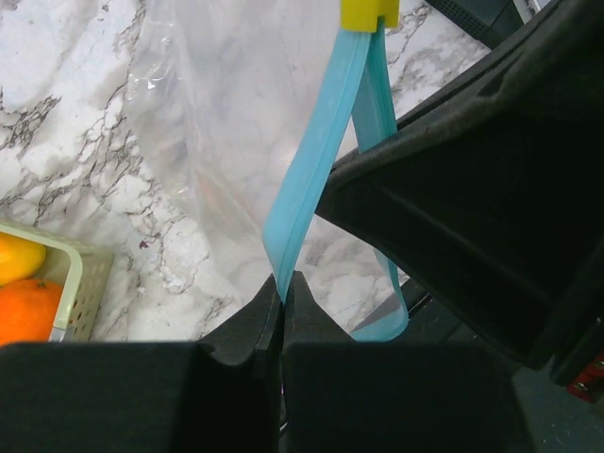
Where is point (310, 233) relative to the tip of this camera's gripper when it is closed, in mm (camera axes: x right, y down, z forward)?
(12, -16, 236)

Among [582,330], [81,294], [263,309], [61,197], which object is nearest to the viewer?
[582,330]

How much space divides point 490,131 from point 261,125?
33.3 cm

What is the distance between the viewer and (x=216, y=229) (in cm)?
37.9

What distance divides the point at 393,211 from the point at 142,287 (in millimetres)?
339

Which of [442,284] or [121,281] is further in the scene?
[121,281]

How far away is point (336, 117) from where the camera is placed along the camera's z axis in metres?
0.087

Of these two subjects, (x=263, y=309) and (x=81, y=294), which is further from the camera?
(x=81, y=294)

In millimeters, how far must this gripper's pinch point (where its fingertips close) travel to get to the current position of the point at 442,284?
66

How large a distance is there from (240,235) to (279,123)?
12.3cm

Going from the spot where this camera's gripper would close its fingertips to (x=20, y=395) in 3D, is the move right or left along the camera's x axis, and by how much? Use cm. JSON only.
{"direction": "left", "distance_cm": 1.7}

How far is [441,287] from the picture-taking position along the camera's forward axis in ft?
0.328

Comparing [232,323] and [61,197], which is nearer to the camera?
[232,323]

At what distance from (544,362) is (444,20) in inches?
16.23

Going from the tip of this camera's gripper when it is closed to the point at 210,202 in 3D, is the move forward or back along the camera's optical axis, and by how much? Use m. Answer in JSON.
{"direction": "forward", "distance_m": 0.230}

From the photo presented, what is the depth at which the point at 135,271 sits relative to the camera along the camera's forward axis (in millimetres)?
375

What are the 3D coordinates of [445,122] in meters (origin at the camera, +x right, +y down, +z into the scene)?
(0.028, -0.021, 0.072)

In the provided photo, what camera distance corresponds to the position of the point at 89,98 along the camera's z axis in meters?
0.373

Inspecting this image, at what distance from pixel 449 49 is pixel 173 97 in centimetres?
29.5

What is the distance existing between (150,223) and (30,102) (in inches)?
6.76

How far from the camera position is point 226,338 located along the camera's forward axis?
79 mm

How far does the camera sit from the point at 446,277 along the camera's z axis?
10.0 cm

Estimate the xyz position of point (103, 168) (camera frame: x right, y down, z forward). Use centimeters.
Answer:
(-20.5, -6.4, 37.4)

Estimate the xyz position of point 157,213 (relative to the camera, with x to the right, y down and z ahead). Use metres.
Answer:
(-0.151, -0.018, 0.376)

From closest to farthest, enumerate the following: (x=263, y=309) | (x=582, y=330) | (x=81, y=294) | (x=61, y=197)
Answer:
(x=582, y=330)
(x=263, y=309)
(x=81, y=294)
(x=61, y=197)

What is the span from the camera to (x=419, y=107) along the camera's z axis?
9.9cm

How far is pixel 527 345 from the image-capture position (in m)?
0.085
